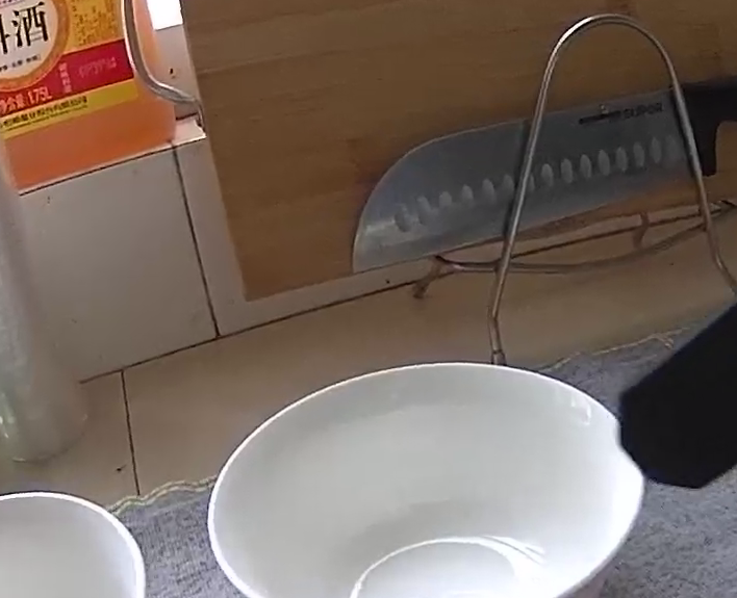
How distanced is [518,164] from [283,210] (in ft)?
0.34

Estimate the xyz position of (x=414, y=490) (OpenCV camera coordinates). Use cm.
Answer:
(1.4, 6.0, 23.9)

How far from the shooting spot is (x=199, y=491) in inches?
11.32

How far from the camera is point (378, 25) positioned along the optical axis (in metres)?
0.33

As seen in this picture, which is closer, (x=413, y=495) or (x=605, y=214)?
(x=413, y=495)

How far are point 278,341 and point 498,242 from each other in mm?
131

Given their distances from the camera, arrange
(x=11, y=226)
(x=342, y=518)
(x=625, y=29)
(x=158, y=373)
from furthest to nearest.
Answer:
(x=158, y=373) → (x=625, y=29) → (x=11, y=226) → (x=342, y=518)

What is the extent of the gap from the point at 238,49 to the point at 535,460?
0.686 ft

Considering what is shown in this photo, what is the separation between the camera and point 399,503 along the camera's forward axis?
0.24 m

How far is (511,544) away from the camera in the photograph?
8.96 inches

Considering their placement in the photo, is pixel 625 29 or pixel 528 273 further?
pixel 528 273

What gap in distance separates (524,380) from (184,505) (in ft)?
0.45

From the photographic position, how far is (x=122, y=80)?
0.37 metres

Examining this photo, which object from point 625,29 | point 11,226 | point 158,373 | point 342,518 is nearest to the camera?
point 342,518

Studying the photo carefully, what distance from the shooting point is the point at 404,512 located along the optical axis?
9.39 inches

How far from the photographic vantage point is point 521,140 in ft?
1.09

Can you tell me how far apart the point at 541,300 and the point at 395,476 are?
19.2 cm

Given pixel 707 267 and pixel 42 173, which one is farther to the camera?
pixel 707 267

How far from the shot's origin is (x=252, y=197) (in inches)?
12.49

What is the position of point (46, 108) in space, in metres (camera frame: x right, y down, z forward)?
(-0.160, -0.100, 0.358)

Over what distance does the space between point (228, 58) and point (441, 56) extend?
0.09m

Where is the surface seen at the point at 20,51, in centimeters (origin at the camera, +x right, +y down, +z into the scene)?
(-17.1, -12.9, 34.5)

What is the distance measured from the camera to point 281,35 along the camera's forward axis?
32.1cm
